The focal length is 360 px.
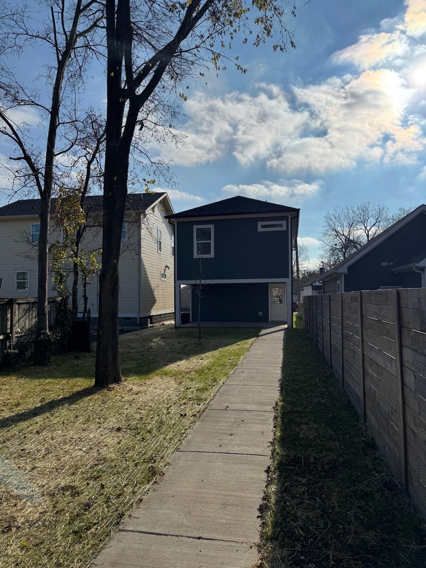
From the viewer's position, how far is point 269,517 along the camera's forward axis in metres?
2.66

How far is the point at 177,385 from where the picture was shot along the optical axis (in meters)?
6.63

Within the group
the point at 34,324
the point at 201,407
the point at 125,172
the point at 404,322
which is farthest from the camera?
the point at 34,324

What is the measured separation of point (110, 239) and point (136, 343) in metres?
6.35

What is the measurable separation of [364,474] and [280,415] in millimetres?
1653

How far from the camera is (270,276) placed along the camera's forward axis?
53.9 feet

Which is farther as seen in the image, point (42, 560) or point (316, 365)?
point (316, 365)

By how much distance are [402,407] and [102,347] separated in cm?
510

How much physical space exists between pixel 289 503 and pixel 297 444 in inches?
45.2

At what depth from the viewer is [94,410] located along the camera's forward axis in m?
5.34

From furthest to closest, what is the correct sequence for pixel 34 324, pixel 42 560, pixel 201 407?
pixel 34 324, pixel 201 407, pixel 42 560

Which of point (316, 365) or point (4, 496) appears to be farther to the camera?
point (316, 365)

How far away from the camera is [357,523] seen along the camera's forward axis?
257 cm

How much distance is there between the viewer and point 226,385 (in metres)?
6.50

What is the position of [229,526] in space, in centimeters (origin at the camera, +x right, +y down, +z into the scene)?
(12, 172, 259)

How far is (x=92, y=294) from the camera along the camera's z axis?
18.3 metres

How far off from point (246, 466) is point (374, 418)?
1473 millimetres

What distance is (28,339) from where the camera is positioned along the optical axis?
882 cm

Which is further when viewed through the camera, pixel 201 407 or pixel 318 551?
pixel 201 407

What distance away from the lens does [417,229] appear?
17344 mm

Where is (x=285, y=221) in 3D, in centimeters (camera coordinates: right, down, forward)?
(327, -283, 1647)

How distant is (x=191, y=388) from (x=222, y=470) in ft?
9.95

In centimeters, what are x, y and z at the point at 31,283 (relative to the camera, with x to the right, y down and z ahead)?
(-960, -2, 1927)
